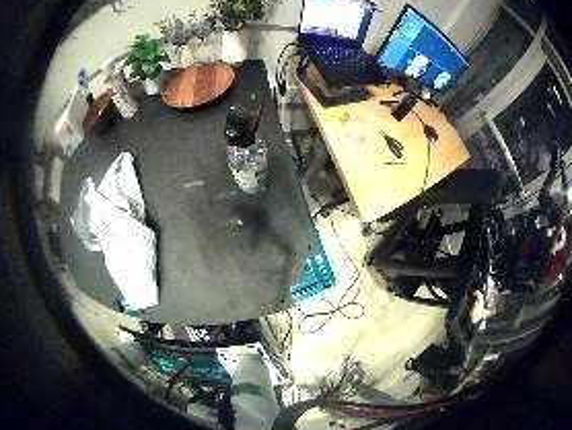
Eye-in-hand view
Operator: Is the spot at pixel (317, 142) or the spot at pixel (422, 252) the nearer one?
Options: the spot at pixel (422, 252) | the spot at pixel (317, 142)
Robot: the spot at pixel (317, 142)
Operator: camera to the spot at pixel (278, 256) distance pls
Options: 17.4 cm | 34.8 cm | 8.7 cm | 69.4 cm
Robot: 34.8 cm
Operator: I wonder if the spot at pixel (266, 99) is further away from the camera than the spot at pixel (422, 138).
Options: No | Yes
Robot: No
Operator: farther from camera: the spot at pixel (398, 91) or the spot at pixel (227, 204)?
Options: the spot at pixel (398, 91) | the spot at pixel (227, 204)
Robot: the spot at pixel (398, 91)
